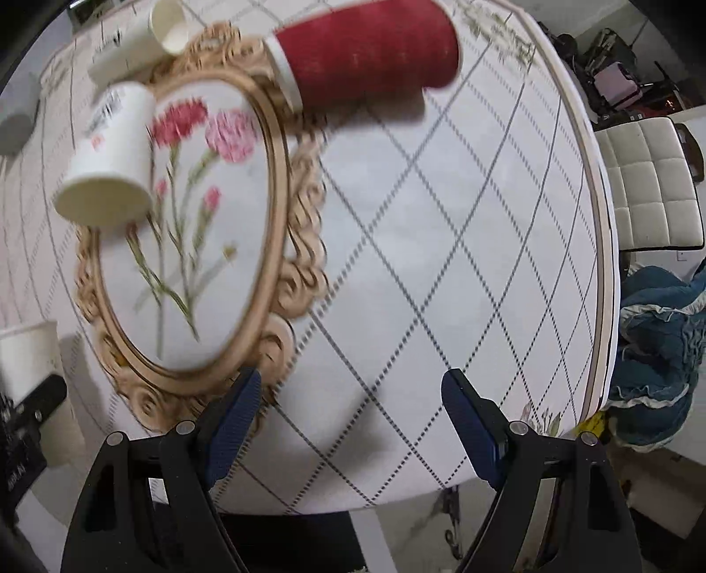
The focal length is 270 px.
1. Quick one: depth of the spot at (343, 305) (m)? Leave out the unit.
0.172
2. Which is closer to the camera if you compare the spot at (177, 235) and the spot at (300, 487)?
spot at (177, 235)
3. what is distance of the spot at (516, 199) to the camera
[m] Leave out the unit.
0.188
